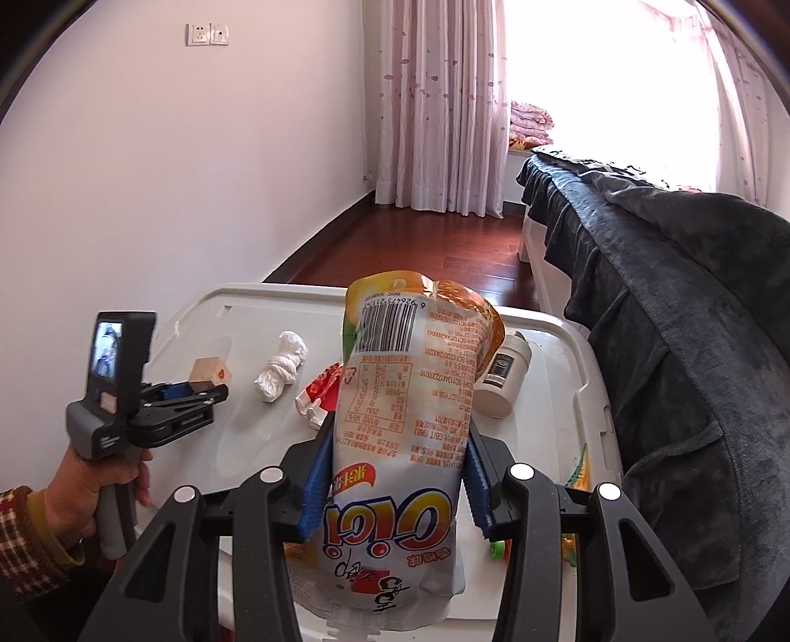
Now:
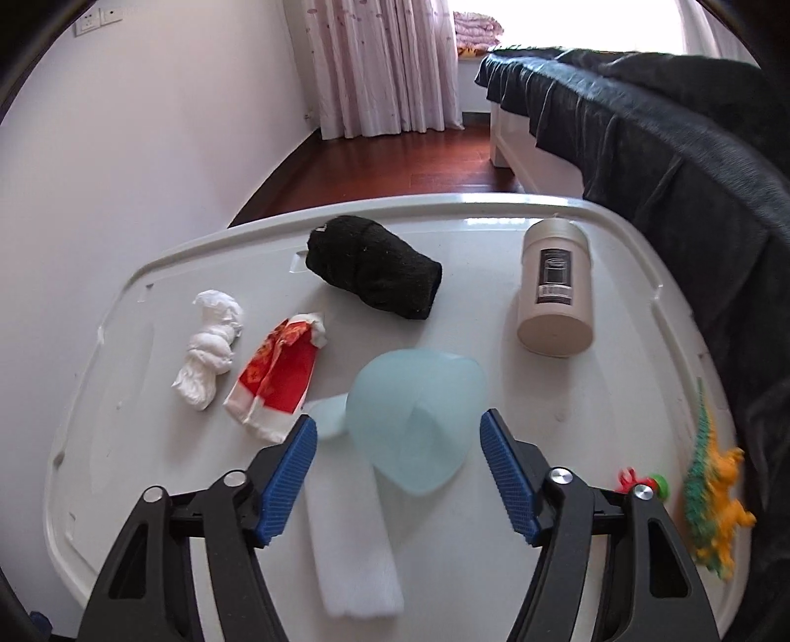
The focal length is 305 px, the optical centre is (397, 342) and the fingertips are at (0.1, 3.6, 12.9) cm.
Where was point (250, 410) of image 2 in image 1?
[310, 407]
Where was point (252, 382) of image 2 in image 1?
[311, 393]
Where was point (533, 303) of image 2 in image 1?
[481, 382]
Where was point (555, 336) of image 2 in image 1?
[489, 404]
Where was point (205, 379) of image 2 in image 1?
[278, 384]
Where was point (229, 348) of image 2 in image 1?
[295, 370]
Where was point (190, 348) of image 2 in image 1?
[272, 363]
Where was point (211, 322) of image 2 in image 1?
[286, 351]
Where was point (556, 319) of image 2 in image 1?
[491, 394]
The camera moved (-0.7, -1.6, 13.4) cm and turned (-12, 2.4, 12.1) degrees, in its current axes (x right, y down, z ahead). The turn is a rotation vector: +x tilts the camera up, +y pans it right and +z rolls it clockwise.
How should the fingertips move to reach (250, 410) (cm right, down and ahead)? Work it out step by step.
Same point in image 1: (310, 407)
Lens distortion: too large to triangulate
Depth ≈ 14.4 cm
Right of the camera ≈ -7.8 cm
Down from the camera ≈ 3.6 cm
From the fingertips = (right, down, depth) − fingertips = (-7.8, 3.6, 14.4) − (0.1, 3.6, 12.9) = (-7.9, 0.0, 1.5) cm
Between the fingers? no
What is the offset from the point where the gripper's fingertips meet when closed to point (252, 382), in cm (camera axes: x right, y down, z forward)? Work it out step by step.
Same point in image 1: (311, 393)
Lens distortion: too large to triangulate
Depth ≈ 15.1 cm
Right of the camera ≈ -7.9 cm
Down from the camera ≈ 2.2 cm
From the fingertips = (right, down, depth) − fingertips = (-7.9, 2.2, 15.1) − (0.1, 3.6, 12.9) = (-8.0, -1.4, 2.2) cm
Between the fingers? no
